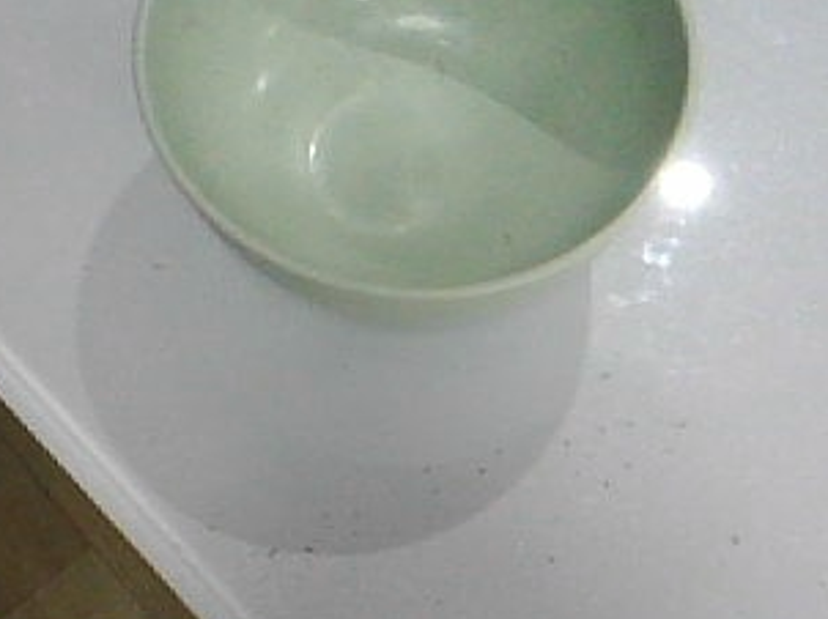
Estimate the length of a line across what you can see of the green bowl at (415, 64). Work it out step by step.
Physical size ≈ 12.8 cm
Edges: (138, 64), (689, 64)
Apparent size = 689 - 138 = 551 px
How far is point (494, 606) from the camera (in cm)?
33.6
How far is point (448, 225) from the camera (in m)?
0.36
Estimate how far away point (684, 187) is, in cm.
37.9
